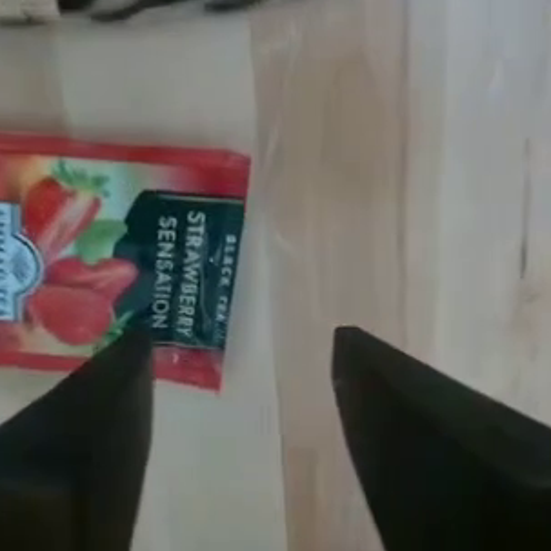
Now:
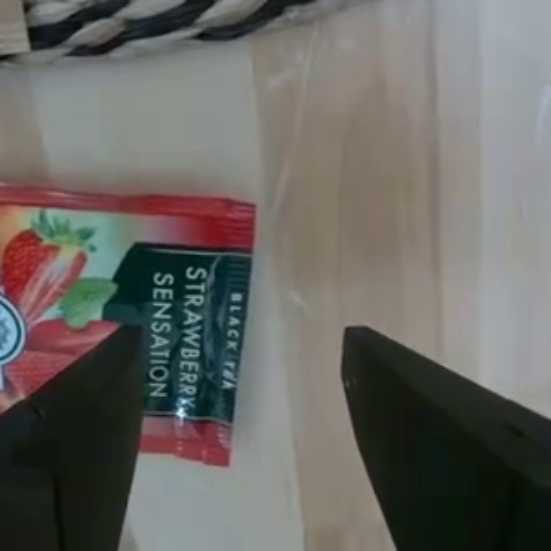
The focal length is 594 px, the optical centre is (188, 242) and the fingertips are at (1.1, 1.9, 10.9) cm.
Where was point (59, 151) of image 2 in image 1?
[77, 106]
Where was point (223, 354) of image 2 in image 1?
[218, 289]
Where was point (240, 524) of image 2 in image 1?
[228, 443]
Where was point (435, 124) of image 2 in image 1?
[406, 92]
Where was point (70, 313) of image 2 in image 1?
[84, 252]
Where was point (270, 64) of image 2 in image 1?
[265, 34]
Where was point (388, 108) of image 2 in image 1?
[367, 75]
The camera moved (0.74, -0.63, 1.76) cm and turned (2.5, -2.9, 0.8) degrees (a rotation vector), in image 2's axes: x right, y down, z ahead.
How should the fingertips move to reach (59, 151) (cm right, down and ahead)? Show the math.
Match in image 1: (77, 106)
Lens distortion: small
Corrected for the turn = (77, 106) rotated by (-2.5, 2.9, -0.8) degrees = (107, 135)
Shift in x = 107 - 59 = 48 px
Pixels from centre = 107 - 188 = -81 px
Depth = (focal length · move right - pixels from centre · move ahead) / shift = (594 · 0.74 - (-81) · 1.76) / 48 = (439.56 - (-142.56)) / 48 = 582.12 / 48 = 12.1 cm
Right of the camera = (x - centre x) · depth / focal length = (59 - 188) · 12.1 / 594 = -2.6 cm
Down from the camera = (y - centre y) · depth / focal length = (151 - 242) · 12.1 / 594 = -1.9 cm
Offset = (right, down, depth) - fingertips = (-2.6, -1.9, 12.1) - (1.1, 1.9, 10.9) = (-3.7, -3.8, 1.2) cm
Between the fingers? no
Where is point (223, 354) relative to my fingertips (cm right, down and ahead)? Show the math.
Match in image 1: (218, 289)
Lens distortion: small
Corrected for the turn = (218, 289) rotated by (-2.5, 2.9, -0.8) degrees = (249, 315)
Shift in y = 315 - 354 = -39 px
Pixels from centre = 315 - 242 = 73 px
Depth = (focal length · move down - pixels from centre · move ahead) / shift = (594 · (-0.63) - 73 · 1.76) / (-39) = (-374.22 - 128.48) / (-39) = -502.7 / (-39) = 12.9 cm
Right of the camera = (x - centre x) · depth / focal length = (223 - 188) · 12.9 / 594 = 0.8 cm
Down from the camera = (y - centre y) · depth / focal length = (354 - 242) · 12.9 / 594 = 2.4 cm
Offset = (right, down, depth) - fingertips = (0.8, 2.4, 12.9) - (1.1, 1.9, 10.9) = (-0.3, 0.5, 2.0) cm
Between the fingers? no
